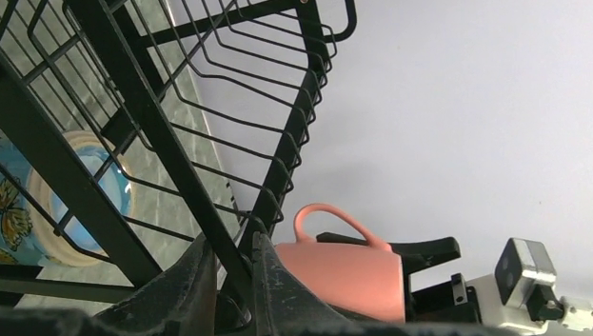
<question>Is it more than 0.5 meters from the camera to point <427, 228>? (Y/N)</question>
<answer>Y</answer>
<question>In this image, which is closer: point <47, 86> or point <395, 79>?</question>
<answer>point <47, 86></answer>
<question>How far into the scene is point <482, 17>, counting from the camera?</question>
<answer>around 0.530 meters</answer>
<question>How far into the scene is point <54, 146>, counting from the camera?</question>
<answer>around 0.122 meters</answer>
